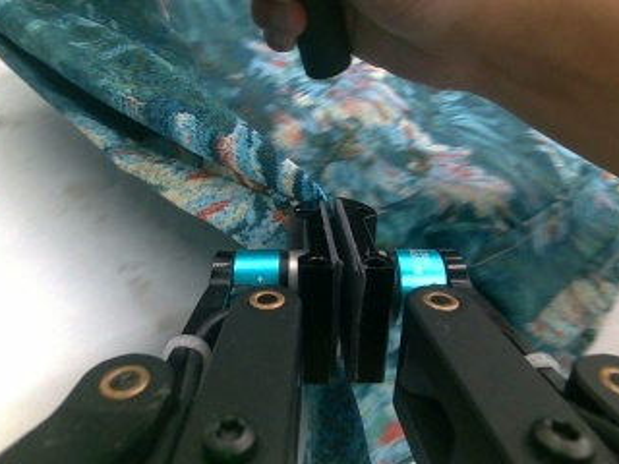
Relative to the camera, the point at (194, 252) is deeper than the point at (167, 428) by 11.2 cm.
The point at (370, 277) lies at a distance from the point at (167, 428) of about 4.4 cm.
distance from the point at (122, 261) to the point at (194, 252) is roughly 2.7 cm
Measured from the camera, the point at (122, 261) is 15.2 cm away.
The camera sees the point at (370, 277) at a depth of 8.1 cm.
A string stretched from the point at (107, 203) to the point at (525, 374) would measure 15.8 cm.
